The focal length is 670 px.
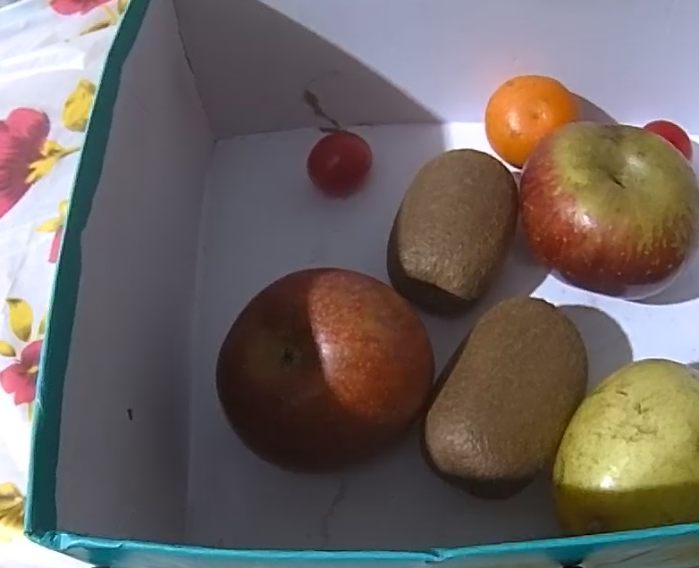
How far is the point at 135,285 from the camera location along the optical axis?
0.194 m

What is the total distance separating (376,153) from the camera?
299mm

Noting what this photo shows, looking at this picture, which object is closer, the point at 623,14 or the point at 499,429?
the point at 499,429

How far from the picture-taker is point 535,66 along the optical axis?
0.904ft

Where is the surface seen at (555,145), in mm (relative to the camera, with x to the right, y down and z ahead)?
(73, -52, 228)

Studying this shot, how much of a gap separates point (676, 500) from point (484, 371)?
7.1cm

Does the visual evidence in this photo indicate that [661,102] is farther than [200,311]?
Yes

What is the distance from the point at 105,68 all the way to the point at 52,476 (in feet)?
0.385

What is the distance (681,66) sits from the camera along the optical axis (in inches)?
10.49

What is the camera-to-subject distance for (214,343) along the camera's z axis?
0.254m

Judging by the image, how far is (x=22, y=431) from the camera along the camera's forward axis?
0.787 feet

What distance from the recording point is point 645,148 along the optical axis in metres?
0.221

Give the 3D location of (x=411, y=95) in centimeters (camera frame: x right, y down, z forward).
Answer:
(2.8, -8.6, 29.3)

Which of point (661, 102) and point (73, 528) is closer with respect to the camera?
point (73, 528)

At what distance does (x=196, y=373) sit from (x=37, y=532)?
0.134 meters

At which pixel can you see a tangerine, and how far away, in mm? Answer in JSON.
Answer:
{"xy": [529, 116], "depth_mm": 264}

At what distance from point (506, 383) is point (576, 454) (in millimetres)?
33

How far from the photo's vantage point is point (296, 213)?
0.284m
